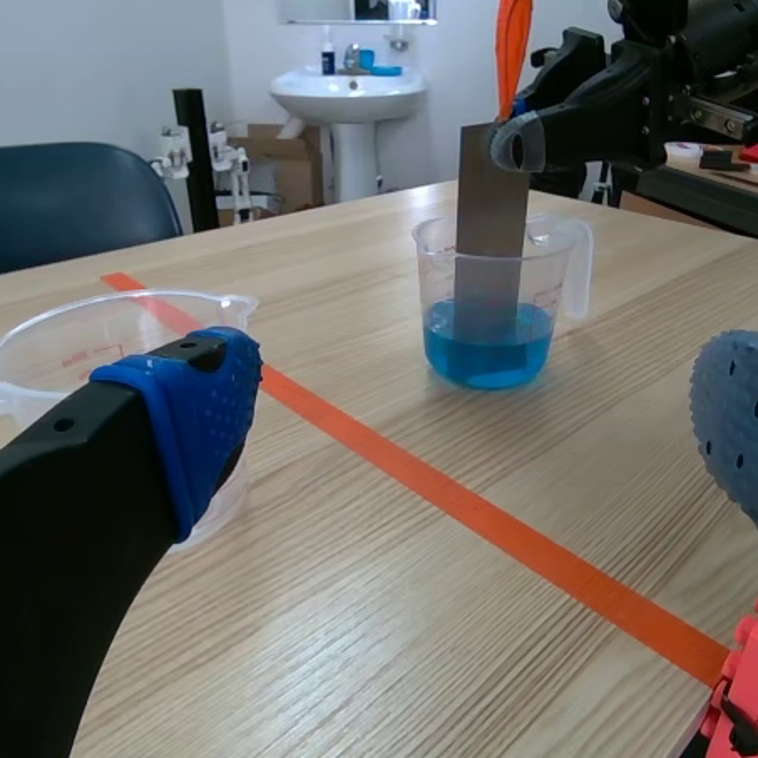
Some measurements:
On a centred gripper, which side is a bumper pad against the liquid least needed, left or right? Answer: left
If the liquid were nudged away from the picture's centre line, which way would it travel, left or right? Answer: right
